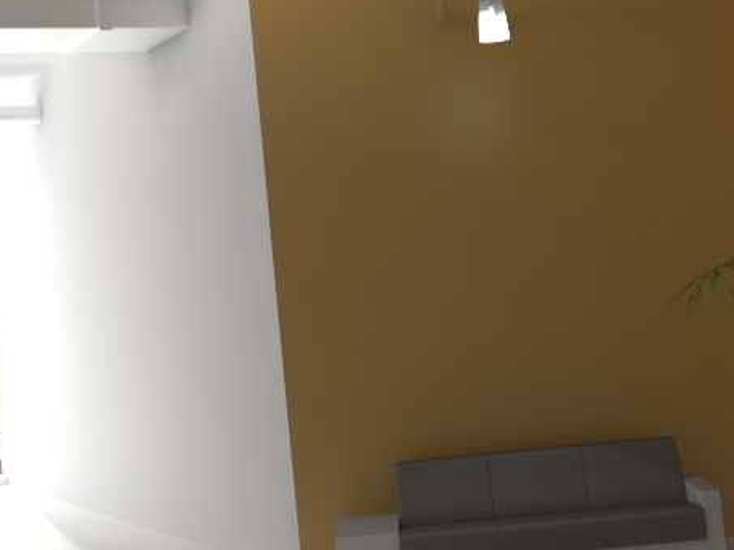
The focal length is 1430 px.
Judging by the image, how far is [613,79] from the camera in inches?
396

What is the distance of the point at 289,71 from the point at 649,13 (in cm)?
259

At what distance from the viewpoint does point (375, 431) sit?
10.1 metres

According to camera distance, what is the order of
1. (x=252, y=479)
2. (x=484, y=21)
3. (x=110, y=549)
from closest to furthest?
(x=484, y=21) < (x=252, y=479) < (x=110, y=549)

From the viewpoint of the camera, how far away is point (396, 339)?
1010 cm

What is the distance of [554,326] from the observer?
10073 millimetres

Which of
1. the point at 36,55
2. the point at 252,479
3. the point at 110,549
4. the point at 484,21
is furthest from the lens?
the point at 36,55

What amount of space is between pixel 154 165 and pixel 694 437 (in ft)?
16.4

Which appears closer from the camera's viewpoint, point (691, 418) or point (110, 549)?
point (691, 418)

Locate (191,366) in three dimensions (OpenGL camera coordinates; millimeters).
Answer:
(-1426, -739, -11671)

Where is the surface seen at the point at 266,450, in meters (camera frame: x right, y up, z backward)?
(-0.73, -1.27, -10.48)

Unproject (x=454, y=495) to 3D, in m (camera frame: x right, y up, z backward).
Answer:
(0.58, -1.46, -9.63)

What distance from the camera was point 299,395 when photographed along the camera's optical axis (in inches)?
398

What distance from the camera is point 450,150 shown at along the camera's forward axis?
1009cm

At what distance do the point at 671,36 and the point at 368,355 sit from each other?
3.11m

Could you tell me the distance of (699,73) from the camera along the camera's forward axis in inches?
395

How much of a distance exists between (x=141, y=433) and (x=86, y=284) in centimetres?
185

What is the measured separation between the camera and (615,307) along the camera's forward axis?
10060 mm

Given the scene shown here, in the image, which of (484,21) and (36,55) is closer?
(484,21)

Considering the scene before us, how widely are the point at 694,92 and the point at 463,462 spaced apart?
3045 millimetres

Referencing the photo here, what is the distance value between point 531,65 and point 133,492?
5.70 m

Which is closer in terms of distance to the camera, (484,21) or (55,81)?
(484,21)

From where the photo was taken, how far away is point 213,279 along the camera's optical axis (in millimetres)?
11109
